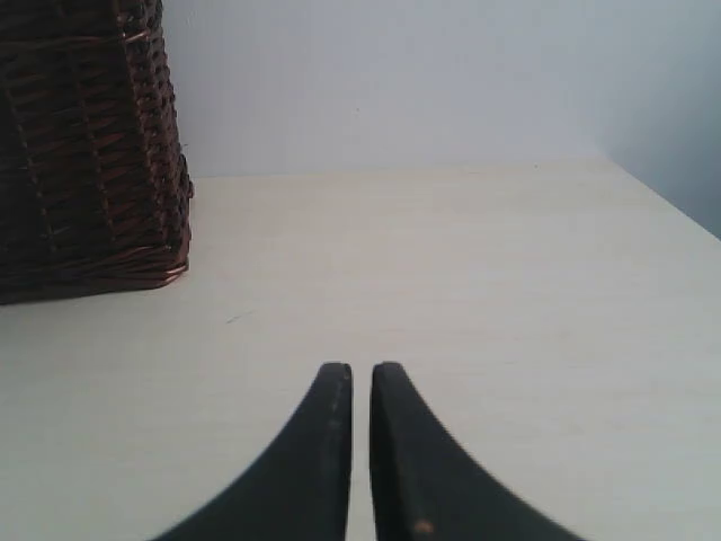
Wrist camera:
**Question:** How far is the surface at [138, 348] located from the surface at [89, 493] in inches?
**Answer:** ~4.8 in.

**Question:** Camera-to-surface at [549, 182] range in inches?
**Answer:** ~26.6 in.

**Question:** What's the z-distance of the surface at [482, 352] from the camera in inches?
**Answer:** ~16.0 in.

